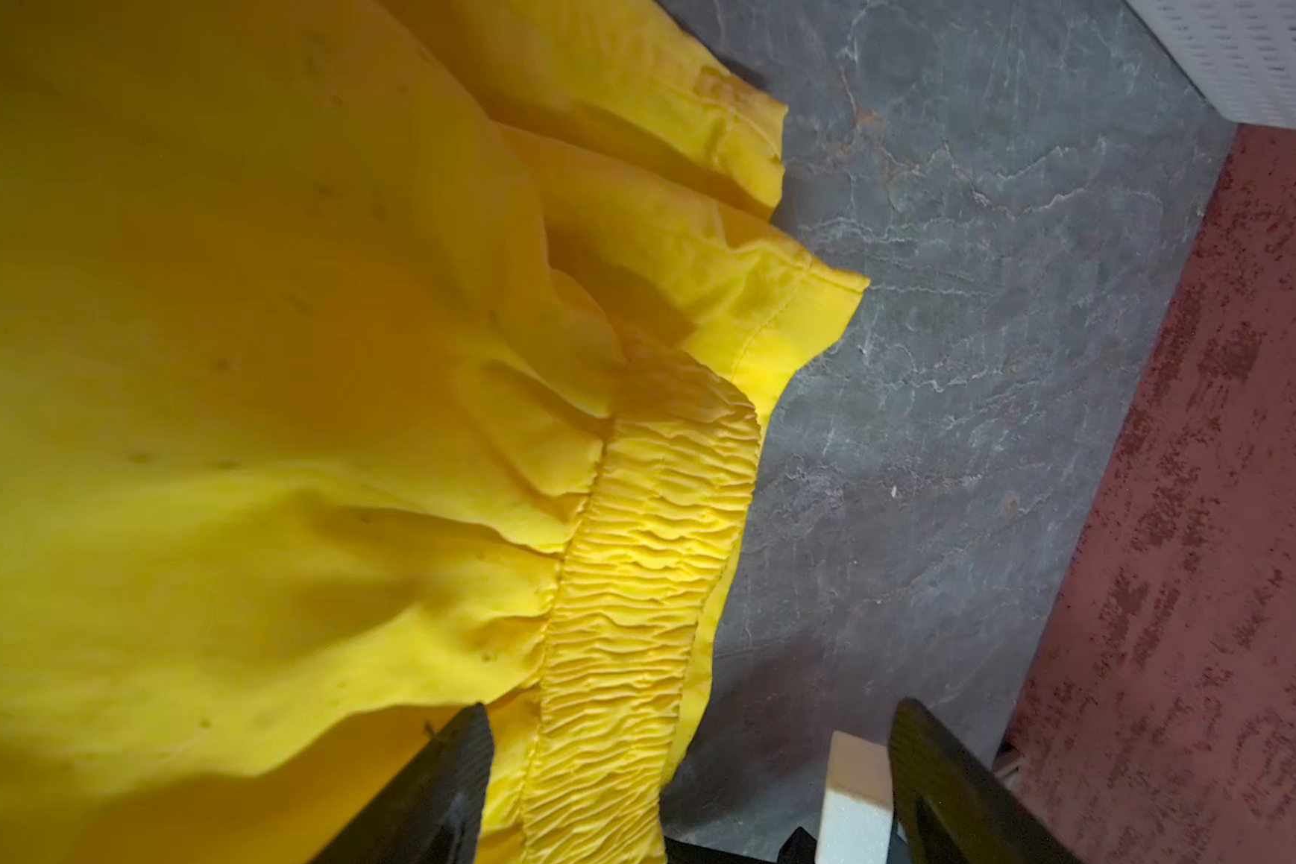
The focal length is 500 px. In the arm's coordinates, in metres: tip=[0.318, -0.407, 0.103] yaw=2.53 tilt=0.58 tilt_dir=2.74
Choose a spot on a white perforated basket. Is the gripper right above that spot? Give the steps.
White perforated basket: pixel (1269, 79)
Where the gripper would land: (572, 576)
Offset right in the picture ≈ 0.366 m
Offset up in the picture ≈ 0.154 m
Picture right, in the arm's axes = (cos(yaw), sin(yaw)) = (cos(2.53), sin(2.53)) = (-0.819, 0.574)
Picture up, in the arm's axes = (-sin(yaw), cos(yaw)) = (-0.574, -0.819)
Move = offset right * picture right + offset up * picture up = 0.366 * (-0.819, 0.574) + 0.154 * (-0.574, -0.819) = (-0.388, 0.084) m
New position = tip + move = (0.318, -0.407) + (-0.388, 0.084) = (-0.070, -0.323) m
Length of the move = sqrt((-0.388)^2 + 0.084^2) = 0.397 m
Lined up (within 0.02 m)? 0.397 >= 0.02, so no
